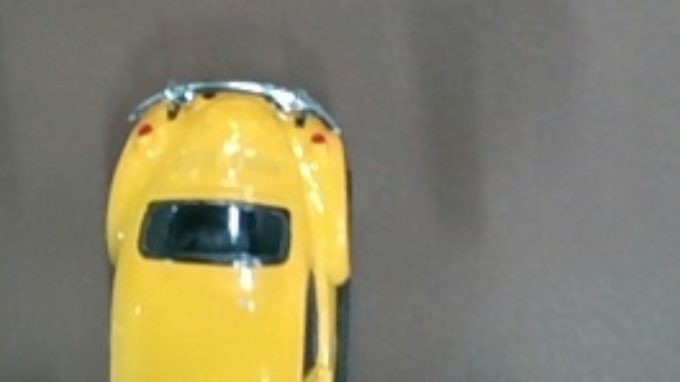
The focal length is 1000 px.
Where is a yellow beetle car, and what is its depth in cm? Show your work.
Location: (227, 224)
Edge pixels: (110, 349), (341, 351)
Span in pixels = √((341 - 110)² + (351 - 349)²) = 231 px
True span ≈ 4.1 cm
Distance = focal length · true span / span in pixels = 1000 · 4.1 / 231 = 17.7 cm
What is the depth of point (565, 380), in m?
0.20
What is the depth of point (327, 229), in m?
0.18
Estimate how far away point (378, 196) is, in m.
0.20
